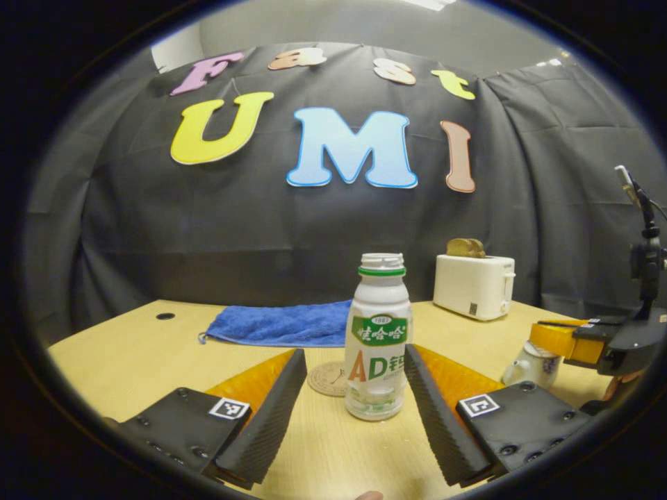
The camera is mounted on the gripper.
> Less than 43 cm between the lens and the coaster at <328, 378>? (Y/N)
Y
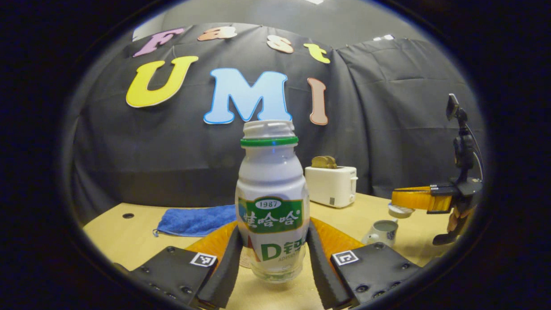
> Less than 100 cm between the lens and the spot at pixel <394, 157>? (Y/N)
Y
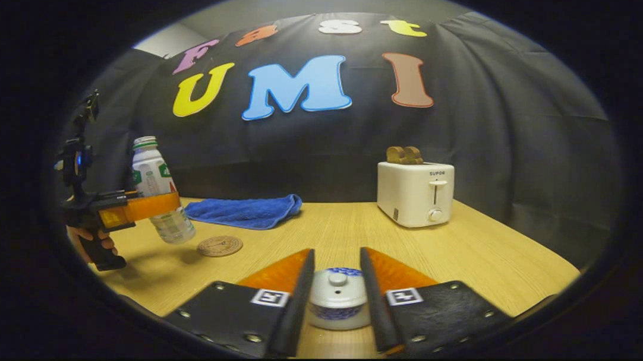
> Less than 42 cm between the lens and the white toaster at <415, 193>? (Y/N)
Y
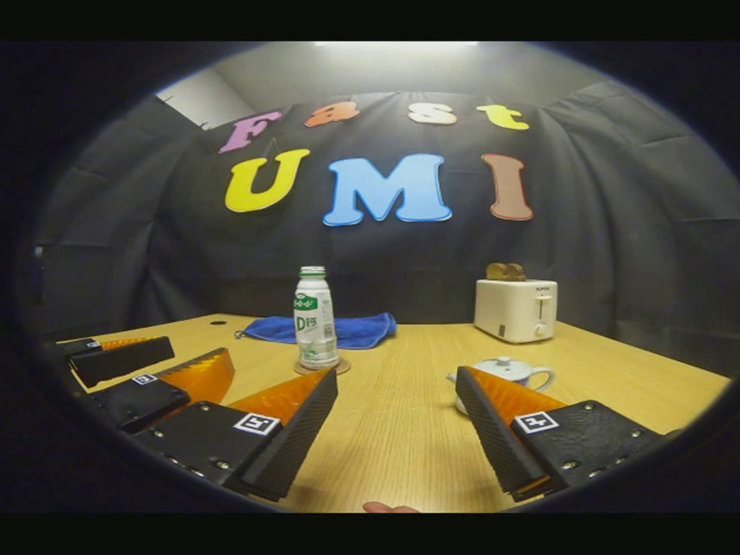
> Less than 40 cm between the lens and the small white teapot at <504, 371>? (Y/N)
Y
